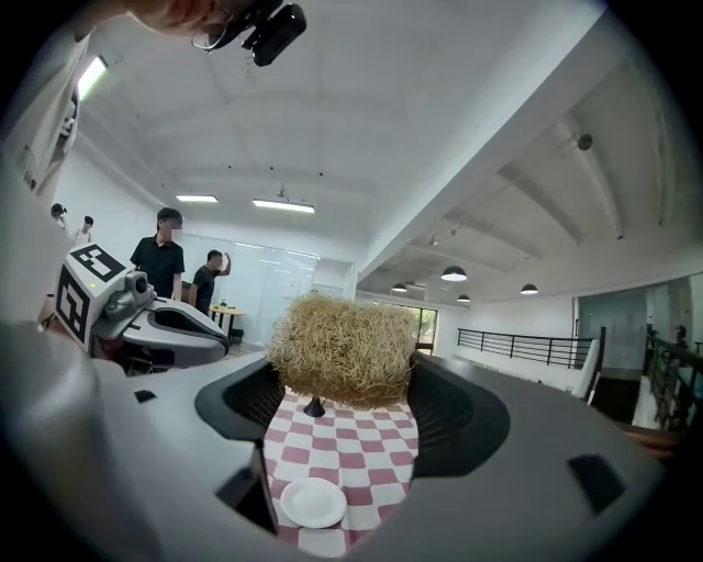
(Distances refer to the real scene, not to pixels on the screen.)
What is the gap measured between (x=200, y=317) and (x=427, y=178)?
66.00 inches

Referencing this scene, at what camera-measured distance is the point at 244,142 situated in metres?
2.258

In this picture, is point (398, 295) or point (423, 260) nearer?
point (423, 260)

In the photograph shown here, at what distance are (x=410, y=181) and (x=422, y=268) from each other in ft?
18.340

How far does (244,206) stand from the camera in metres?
3.932

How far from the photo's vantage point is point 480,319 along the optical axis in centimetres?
612.0

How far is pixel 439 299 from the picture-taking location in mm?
6328

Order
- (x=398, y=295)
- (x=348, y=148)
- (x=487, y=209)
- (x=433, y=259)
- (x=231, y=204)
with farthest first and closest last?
(x=398, y=295)
(x=433, y=259)
(x=231, y=204)
(x=487, y=209)
(x=348, y=148)

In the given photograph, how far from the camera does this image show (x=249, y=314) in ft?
11.733

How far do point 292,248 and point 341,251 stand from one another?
3.950 feet

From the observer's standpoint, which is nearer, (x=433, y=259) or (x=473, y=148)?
(x=473, y=148)

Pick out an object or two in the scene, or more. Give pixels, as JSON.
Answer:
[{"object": "scrubber", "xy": [343, 352]}, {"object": "plate", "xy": [313, 502]}]

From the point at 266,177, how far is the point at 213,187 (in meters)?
1.781

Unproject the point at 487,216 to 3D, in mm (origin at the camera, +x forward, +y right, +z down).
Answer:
(3116, 3236, -1386)

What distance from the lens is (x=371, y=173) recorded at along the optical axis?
2809 millimetres

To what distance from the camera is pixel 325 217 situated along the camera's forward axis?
4.184m

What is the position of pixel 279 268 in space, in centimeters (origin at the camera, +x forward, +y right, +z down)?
(389.6, -170.4, -18.3)

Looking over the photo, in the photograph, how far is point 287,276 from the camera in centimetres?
389.6
